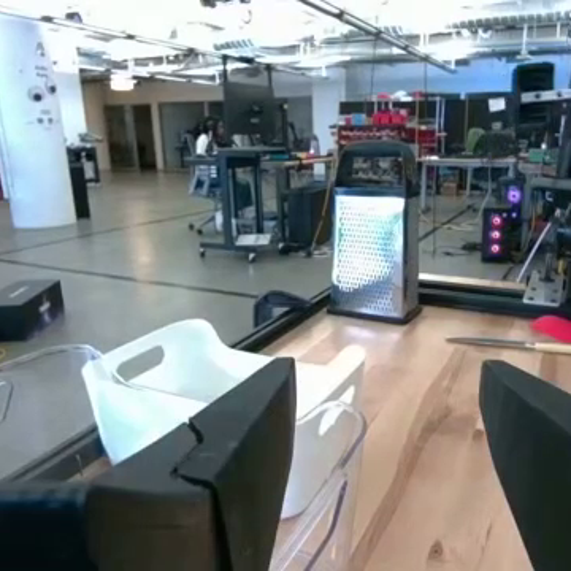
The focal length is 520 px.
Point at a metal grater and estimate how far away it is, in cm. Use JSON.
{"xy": [375, 256], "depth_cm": 67.4}
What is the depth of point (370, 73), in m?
4.736
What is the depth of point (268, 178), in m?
4.026
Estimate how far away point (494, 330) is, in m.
0.521
